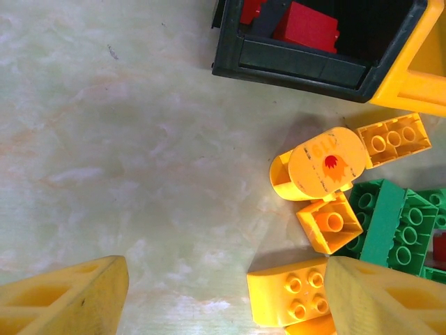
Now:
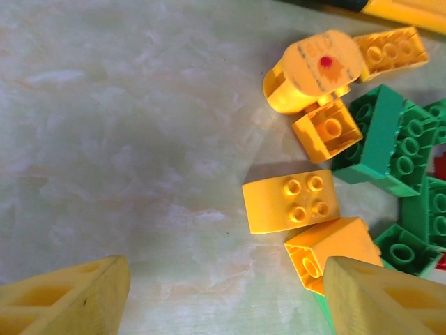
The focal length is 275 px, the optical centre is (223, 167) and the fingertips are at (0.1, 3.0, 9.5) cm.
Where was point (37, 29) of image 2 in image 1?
[60, 128]
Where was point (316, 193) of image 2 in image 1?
[315, 289]
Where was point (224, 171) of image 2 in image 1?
[230, 260]
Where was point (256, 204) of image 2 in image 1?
[260, 297]
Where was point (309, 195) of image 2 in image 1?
[310, 291]
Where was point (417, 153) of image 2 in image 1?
[416, 242]
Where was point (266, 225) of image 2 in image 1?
[268, 319]
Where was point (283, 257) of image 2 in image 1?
out of view
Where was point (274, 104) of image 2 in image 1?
[280, 193]
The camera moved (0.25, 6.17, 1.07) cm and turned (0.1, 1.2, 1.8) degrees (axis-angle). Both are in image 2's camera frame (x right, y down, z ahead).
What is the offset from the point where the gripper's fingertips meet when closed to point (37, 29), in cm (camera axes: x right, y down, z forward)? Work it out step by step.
Match in image 1: (60, 128)
Lens distortion: small
Without the rotation = (60, 128) rotated by (-0.1, -1.2, -1.8) degrees = (51, 133)
Shift in y = 133 - 29 = 104 px
Pixels from centre = 133 - 167 = -34 px
Depth = (focal length · move down - pixels from centre · move ahead) / shift = (275 · 6.17 - (-34) · 1.07) / 104 = (1696.75 - (-36.38)) / 104 = 1733.13 / 104 = 16.7 cm
Right of the camera ≈ -11.4 cm
Down from the camera ≈ -8.5 cm
From the fingertips = (right, down, depth) - fingertips = (-11.4, -8.5, 16.7) - (0.1, 3.0, 9.5) = (-11.5, -11.5, 7.2) cm
If I closed now, would that point be between the fingertips? no
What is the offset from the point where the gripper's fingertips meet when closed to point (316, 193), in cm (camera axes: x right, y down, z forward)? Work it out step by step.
Match in image 1: (315, 289)
Lens distortion: small
Without the rotation = (315, 289) rotated by (-0.1, -1.2, -1.8) degrees = (312, 286)
Shift in y = 286 - 193 = 93 px
Pixels from centre = 286 - 167 = 119 px
Depth = (focal length · move down - pixels from centre · move ahead) / shift = (275 · 6.17 - 119 · 1.07) / 93 = (1696.75 - 127.33) / 93 = 1569.42 / 93 = 16.9 cm
Right of the camera = (x - centre x) · depth / focal length = (316 - 223) · 16.9 / 275 = 5.7 cm
Down from the camera = (y - centre y) · depth / focal length = (193 - 167) · 16.9 / 275 = 1.6 cm
From the fingertips = (right, down, depth) - fingertips = (5.7, 1.6, 16.9) - (0.1, 3.0, 9.5) = (5.6, -1.4, 7.4) cm
If I closed now, would that point be between the fingertips? no
